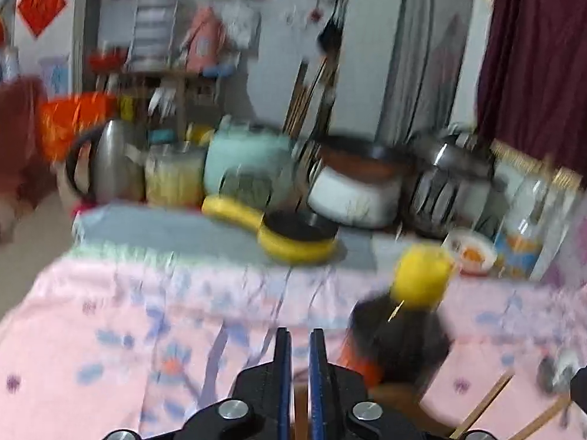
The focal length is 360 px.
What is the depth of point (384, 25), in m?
1.825
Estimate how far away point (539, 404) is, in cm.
41.7
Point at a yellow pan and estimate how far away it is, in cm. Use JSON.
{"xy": [290, 237], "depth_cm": 67.9}
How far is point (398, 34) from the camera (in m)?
1.867
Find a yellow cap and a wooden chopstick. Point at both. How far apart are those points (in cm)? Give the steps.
Yellow cap: at (424, 268), depth ≈ 21.0 cm
Wooden chopstick: at (476, 412), depth ≈ 22.3 cm
Difference across the image ≈ 12.0 cm
Depth difference = 22.3 - 21.0 = 1.3 cm
Distance = √(difference across the image² + depth difference²) = √(12.0² + 1.3²) = 12.1 cm
